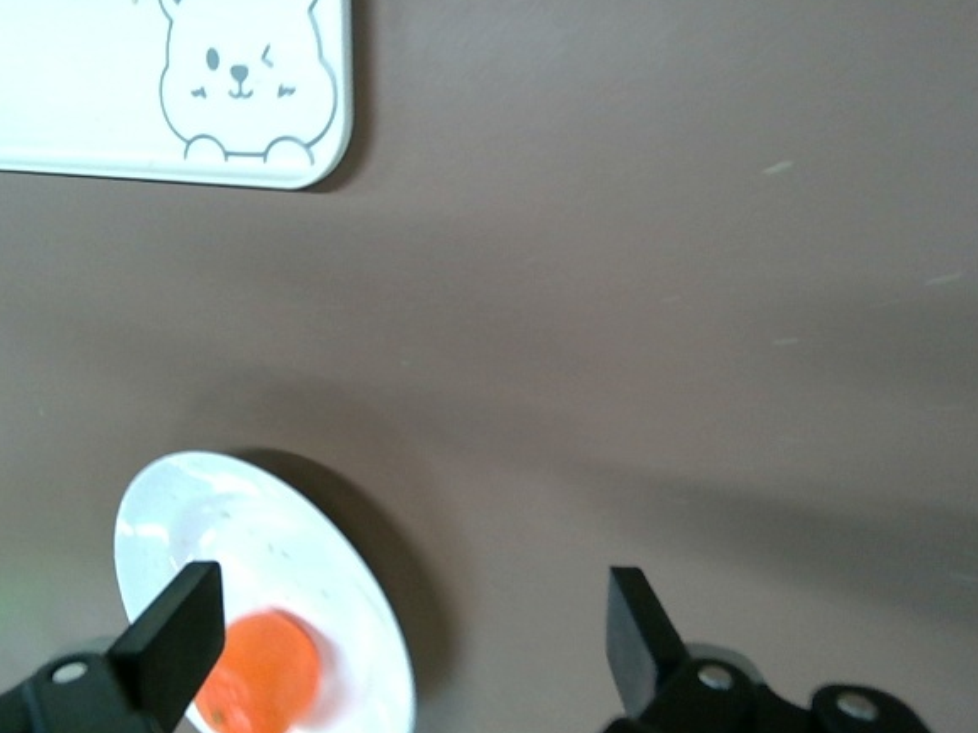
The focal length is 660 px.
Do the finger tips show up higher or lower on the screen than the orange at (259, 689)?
In the photo, the finger tips appear higher than the orange at (259, 689).
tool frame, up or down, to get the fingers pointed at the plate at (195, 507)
Go down.
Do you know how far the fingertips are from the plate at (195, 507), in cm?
29.3 cm away.
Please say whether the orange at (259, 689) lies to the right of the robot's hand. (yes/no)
No
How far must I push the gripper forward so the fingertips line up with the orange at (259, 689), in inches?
Close to 7.2 in.
